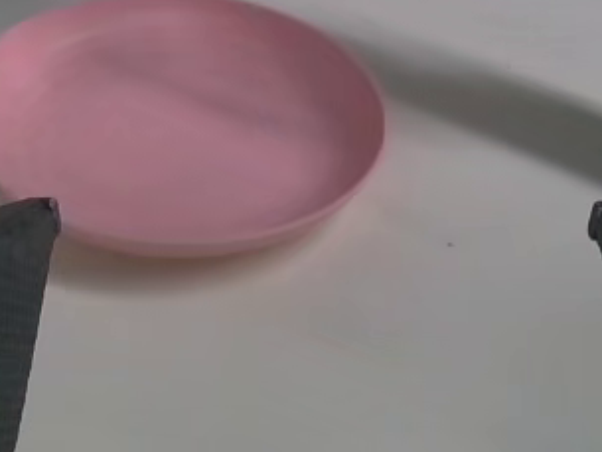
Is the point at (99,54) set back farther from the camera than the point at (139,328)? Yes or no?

Yes

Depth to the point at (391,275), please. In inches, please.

Around 12.8 in

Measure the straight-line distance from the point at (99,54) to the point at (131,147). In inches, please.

Around 2.9 in

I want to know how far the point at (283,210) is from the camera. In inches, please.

Around 13.2 in

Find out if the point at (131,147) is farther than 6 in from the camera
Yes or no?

Yes

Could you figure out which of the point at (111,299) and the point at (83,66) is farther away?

The point at (83,66)

